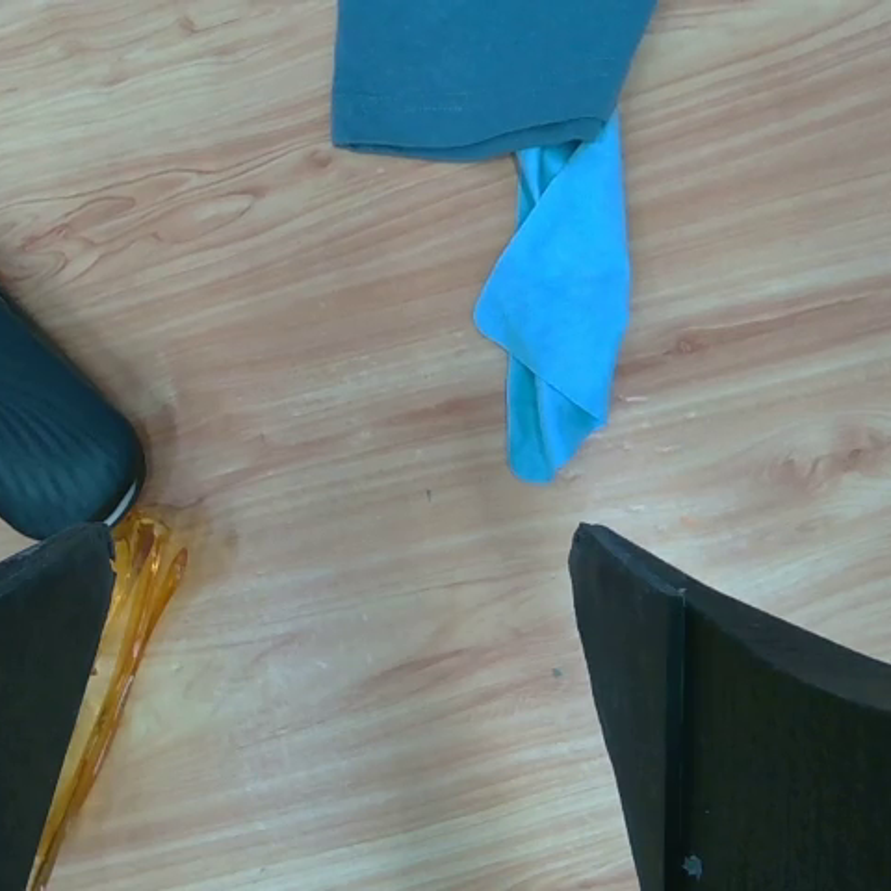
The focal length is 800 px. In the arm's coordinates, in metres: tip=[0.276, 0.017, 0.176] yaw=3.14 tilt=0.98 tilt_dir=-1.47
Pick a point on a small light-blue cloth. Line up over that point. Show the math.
Small light-blue cloth: pixel (565, 316)
Where the gripper would land: (419, 533)
Error right in the image ≈ 0.055 m
Error up in the image ≈ 0.077 m
Image right, in the arm's axes = (cos(yaw), sin(yaw)) = (cos(3.14), sin(3.14)) = (-1.000, 0.002)
Image up, in the arm's axes = (-sin(yaw), cos(yaw)) = (-0.002, -1.000)
Move = error right × image right + error up × image up = 0.055 × (-1.000, 0.002) + 0.077 × (-0.002, -1.000) = (-0.055, -0.077) m
New position = tip + move = (0.276, 0.017) + (-0.055, -0.077) = (0.221, -0.060) m
Distance to move = √((-0.055)² + (-0.077)²) = 0.095 m
Lined up to begin with (within 0.02 m)? 0.095 ≥ 0.02, so no
